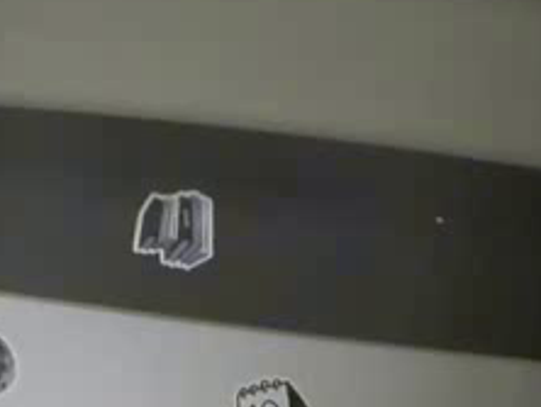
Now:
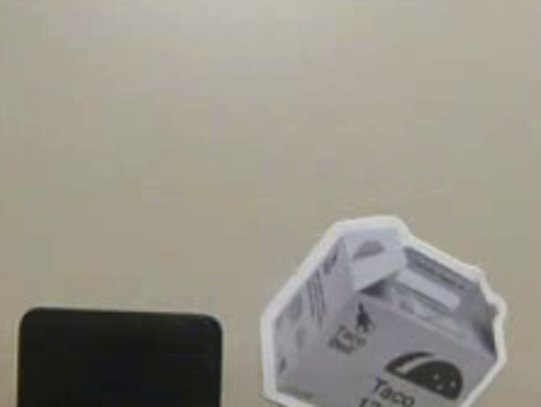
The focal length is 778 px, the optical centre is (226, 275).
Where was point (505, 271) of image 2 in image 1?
moved
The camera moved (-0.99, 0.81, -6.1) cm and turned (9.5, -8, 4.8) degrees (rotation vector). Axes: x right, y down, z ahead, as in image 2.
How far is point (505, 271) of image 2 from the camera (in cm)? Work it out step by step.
In image 1: it moved, so can't triangulate
Estimated depth: about 15.0 cm
